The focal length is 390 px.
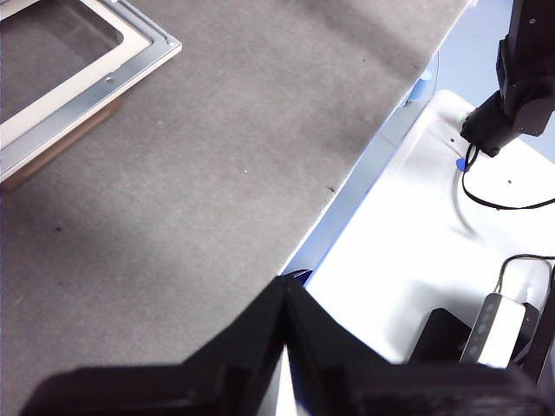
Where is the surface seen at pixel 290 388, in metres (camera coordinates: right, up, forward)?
(0.005, -0.160, 0.350)

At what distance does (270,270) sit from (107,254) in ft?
0.494

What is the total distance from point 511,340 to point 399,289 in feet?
0.431

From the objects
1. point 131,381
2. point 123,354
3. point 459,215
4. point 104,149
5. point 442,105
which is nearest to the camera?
point 131,381

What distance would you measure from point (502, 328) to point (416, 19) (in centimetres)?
48.0

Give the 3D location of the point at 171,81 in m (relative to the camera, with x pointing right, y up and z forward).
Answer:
(-0.126, 0.142, 0.440)

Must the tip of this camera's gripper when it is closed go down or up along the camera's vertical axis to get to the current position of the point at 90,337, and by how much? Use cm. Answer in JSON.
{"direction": "down", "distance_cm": 7.7}

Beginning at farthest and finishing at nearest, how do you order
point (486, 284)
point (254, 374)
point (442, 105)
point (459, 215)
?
point (442, 105), point (459, 215), point (486, 284), point (254, 374)

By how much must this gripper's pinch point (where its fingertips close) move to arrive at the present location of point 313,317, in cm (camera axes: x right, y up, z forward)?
(0.6, 0.2, -2.5)

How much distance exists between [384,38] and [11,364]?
0.567 meters

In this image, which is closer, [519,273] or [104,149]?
[104,149]

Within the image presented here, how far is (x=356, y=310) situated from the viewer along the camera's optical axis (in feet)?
1.290

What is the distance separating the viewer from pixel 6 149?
32.3 centimetres

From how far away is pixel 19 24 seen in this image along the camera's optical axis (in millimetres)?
416

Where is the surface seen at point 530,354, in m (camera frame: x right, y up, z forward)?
(0.183, -0.108, 0.293)

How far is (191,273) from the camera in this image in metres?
0.368

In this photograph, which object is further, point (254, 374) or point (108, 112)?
point (108, 112)

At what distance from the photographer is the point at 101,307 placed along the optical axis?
0.338 m

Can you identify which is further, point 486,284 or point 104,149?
point 486,284

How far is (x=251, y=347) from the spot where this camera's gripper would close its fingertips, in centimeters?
3.9

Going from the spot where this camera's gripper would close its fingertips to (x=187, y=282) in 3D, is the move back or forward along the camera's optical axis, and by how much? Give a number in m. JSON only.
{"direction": "forward", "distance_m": 0.241}

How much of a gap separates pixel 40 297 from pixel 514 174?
0.552 metres

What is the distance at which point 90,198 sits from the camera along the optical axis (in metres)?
0.369

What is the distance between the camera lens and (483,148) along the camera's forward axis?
0.508 meters

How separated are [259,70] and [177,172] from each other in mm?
171

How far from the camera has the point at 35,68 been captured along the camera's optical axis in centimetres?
40.2

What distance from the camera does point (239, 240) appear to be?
393 mm
